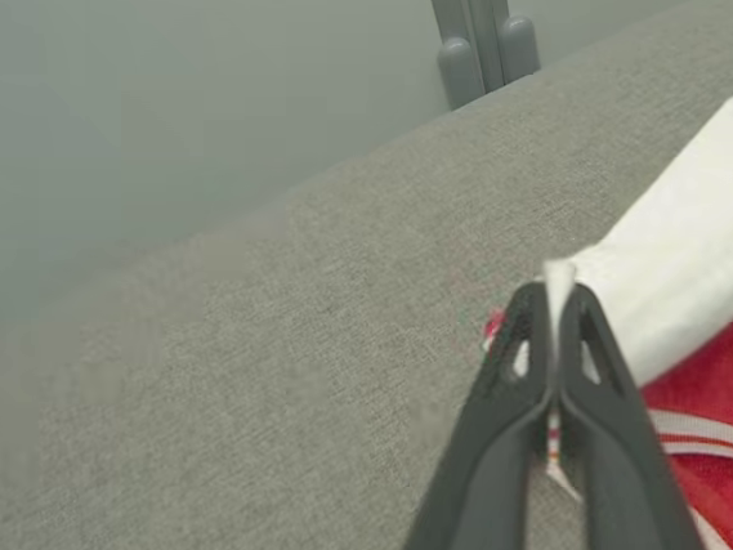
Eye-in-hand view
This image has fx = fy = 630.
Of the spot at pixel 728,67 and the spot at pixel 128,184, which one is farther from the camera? the spot at pixel 128,184
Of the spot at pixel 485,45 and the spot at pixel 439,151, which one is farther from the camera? the spot at pixel 485,45
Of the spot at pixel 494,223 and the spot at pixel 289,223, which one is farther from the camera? the spot at pixel 289,223
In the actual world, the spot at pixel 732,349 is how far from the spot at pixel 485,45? 50.0cm
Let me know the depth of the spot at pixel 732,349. 20.5cm
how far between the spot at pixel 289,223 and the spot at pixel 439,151 8.8cm
